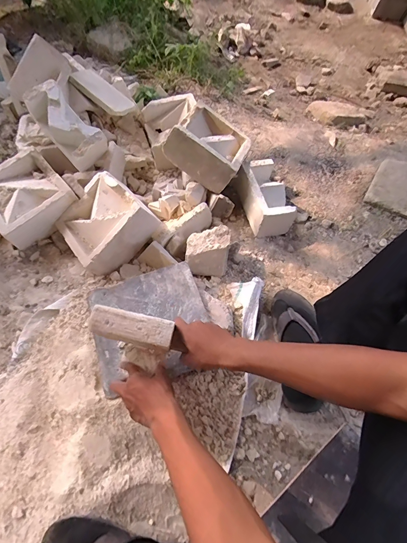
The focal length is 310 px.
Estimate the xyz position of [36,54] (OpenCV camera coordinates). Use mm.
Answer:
(-499, -648, 925)

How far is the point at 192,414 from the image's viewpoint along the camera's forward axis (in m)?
0.606

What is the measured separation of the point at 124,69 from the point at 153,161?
49.7 cm

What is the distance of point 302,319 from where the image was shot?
0.700 m

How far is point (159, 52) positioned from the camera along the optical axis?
128.1 cm

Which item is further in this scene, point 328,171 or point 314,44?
point 314,44

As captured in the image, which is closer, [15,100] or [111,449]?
[111,449]

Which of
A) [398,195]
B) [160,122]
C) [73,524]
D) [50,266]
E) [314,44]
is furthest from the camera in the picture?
[314,44]

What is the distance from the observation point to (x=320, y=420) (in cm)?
65.4

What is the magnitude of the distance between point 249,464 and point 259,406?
110 mm

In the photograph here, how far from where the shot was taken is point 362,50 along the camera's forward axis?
1862 mm

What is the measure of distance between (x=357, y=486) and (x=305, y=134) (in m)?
1.068

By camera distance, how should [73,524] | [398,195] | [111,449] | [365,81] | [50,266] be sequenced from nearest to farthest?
[73,524]
[111,449]
[50,266]
[398,195]
[365,81]

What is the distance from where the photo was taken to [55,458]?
56.5cm

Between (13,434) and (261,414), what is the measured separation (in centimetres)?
47.6

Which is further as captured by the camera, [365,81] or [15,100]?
[365,81]

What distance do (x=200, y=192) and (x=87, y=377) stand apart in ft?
1.831

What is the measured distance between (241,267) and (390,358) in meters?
0.509

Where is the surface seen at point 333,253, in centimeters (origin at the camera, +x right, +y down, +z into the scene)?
(36.1, -5.0, 86.1)

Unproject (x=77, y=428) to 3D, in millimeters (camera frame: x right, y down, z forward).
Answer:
(-235, 293, 578)

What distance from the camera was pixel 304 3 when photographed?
203.4 cm

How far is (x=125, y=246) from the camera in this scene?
76.5 cm

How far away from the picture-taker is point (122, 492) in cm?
52.7
